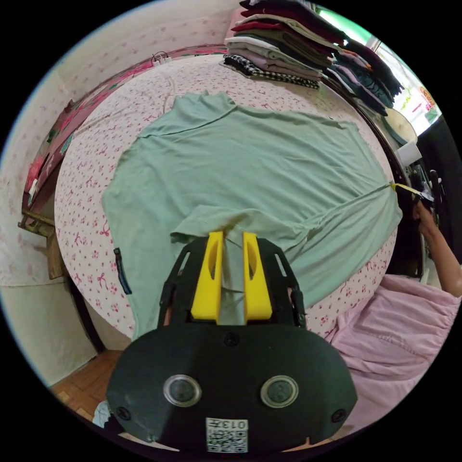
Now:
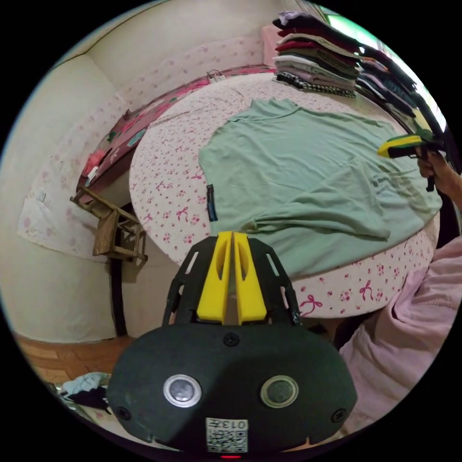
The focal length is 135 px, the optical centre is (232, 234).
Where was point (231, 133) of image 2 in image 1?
[138, 158]
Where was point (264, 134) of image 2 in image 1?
[176, 158]
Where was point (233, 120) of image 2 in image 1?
[144, 135]
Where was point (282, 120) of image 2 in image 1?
[206, 130]
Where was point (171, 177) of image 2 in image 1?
[84, 229]
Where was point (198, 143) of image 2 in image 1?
[105, 174]
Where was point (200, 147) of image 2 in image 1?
[107, 182]
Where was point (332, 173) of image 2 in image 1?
[258, 222]
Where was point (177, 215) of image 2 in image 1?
[98, 282]
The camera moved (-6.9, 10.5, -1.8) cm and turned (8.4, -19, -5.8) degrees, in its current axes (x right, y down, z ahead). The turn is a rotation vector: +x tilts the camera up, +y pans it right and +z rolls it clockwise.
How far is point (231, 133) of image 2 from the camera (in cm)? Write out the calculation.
Match in image 1: (138, 158)
Lens distortion: too large to triangulate
Depth by eye: about 22.7 cm
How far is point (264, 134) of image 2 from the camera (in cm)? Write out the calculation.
Match in image 1: (176, 158)
Lens distortion: too large to triangulate
Depth by eye: about 21.0 cm
